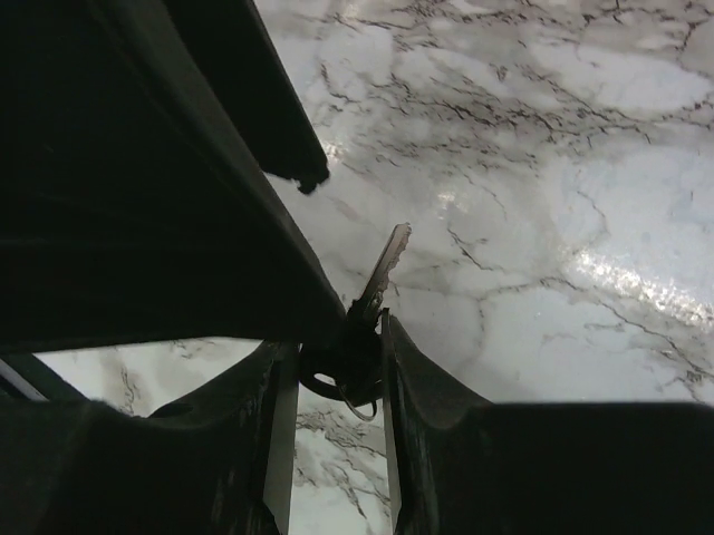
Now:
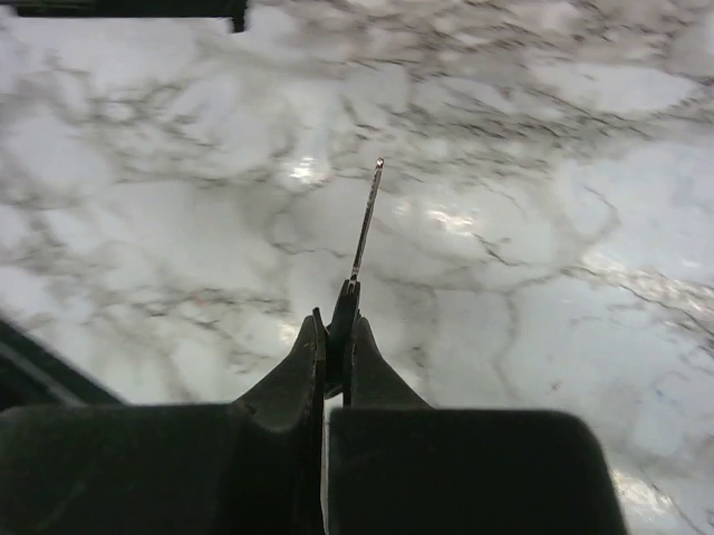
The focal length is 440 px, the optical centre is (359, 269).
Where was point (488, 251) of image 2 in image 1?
[462, 251]
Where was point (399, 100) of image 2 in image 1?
[382, 70]
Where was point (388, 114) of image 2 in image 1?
[368, 85]
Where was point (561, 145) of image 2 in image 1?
[555, 140]
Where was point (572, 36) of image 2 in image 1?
[582, 15]
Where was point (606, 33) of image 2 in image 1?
[620, 16]
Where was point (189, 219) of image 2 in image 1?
hidden
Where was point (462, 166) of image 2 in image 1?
[443, 152]
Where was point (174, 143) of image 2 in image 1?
hidden
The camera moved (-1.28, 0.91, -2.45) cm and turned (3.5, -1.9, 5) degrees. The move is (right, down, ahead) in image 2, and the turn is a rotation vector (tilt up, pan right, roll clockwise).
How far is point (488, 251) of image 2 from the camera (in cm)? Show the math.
Match in image 1: (462, 251)
Lens distortion: small
Corrected for the turn = (462, 251) rotated by (-3.5, 1.9, -5) degrees = (477, 268)
Disparity in y = 268 - 251 = 17 px
Pixels from centre = 268 - 269 = -1 px
Depth = (focal length · move down - pixels from centre · move ahead) / disparity = (440 · 0.91 - (-1) · (-2.45)) / 17 = (400.4 - 2.45) / 17 = 397.95 / 17 = 23.4 cm
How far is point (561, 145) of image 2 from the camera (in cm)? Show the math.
Match in image 1: (555, 140)
Lens distortion: small
Corrected for the turn = (555, 140) rotated by (-3.5, 1.9, -5) degrees = (558, 150)
Disparity in y = 150 - 145 = 5 px, too small to triangulate
Estimated depth ≈ 22.5 cm
